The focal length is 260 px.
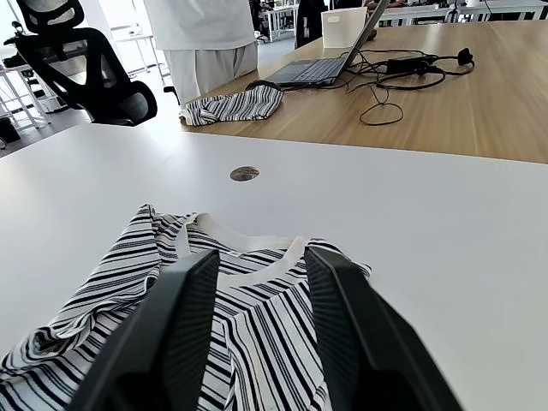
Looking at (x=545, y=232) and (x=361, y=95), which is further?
(x=361, y=95)

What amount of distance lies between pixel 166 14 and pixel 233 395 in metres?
0.969

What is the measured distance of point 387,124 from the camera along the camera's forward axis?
48.4 cm

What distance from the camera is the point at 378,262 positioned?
24.0 centimetres

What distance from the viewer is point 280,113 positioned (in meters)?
0.609

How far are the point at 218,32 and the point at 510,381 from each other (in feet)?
3.173

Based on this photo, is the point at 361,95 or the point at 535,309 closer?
the point at 535,309

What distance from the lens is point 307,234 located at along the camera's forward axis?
0.923 ft

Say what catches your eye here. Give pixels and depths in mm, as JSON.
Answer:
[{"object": "wooden desk", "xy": [479, 95], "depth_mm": 524}, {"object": "laptop", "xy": [322, 67], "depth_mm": 802}]

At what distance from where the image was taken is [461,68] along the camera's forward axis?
64.9 cm

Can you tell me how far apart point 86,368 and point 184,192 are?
0.811 ft

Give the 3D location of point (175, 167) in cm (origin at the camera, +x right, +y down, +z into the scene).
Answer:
(-16.7, -9.9, 45.4)

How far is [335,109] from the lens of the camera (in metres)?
0.575

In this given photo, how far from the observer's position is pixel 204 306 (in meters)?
0.080

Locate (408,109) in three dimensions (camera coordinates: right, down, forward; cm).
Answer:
(27.4, -23.0, 52.0)

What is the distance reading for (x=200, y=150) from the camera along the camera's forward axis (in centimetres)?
49.6

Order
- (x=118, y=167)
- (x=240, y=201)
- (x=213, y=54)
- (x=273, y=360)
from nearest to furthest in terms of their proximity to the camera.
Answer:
(x=273, y=360)
(x=240, y=201)
(x=118, y=167)
(x=213, y=54)

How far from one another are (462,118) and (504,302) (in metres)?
0.398
